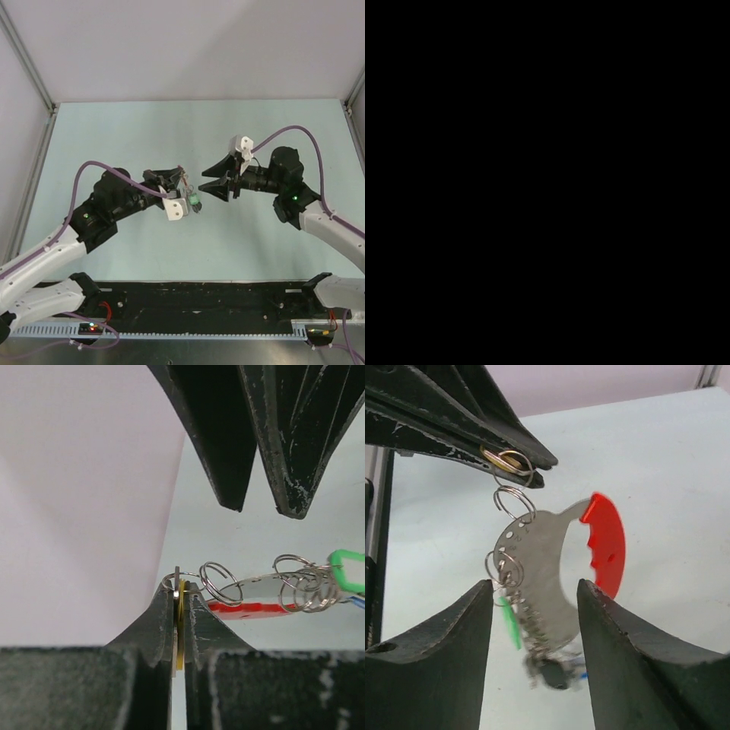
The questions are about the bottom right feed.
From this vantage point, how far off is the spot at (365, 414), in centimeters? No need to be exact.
About 13 cm
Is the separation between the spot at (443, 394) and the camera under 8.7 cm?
No
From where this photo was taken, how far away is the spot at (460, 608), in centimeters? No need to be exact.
About 10 cm
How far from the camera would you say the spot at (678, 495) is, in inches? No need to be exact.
About 21 in
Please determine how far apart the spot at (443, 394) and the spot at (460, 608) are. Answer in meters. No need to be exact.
About 0.09 m
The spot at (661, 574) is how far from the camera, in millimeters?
About 438 mm
